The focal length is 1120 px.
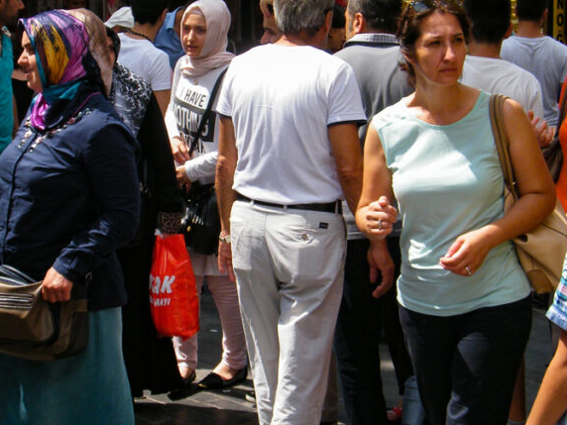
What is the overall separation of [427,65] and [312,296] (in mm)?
957

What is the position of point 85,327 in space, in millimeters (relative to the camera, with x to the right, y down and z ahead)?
(-706, 410, 4026)

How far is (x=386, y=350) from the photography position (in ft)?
21.8

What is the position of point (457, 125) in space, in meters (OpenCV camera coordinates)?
(0.57, -0.28, 3.67)

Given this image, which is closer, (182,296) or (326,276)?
(326,276)

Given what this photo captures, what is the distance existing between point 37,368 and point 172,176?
4.22ft

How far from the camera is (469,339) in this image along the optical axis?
3.61 metres

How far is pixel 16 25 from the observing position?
8.50 m

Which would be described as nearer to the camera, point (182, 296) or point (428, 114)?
point (428, 114)

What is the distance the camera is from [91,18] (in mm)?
4135

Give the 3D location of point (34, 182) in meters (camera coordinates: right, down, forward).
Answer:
(-0.88, -0.10, 3.94)

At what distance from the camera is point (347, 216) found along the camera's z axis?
15.3 feet

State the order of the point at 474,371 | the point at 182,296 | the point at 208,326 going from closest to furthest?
the point at 474,371
the point at 182,296
the point at 208,326

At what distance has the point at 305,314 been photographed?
410 cm

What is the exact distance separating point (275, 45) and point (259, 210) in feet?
2.17

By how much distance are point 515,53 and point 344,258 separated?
327 centimetres

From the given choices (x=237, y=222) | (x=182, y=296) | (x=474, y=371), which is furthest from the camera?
(x=182, y=296)

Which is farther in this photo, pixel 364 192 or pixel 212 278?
pixel 212 278

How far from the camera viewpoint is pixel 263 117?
4.20 m

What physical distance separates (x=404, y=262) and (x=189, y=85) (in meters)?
2.28

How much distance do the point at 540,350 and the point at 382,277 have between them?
253 cm

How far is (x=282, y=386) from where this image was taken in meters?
4.12

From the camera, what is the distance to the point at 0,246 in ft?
13.3
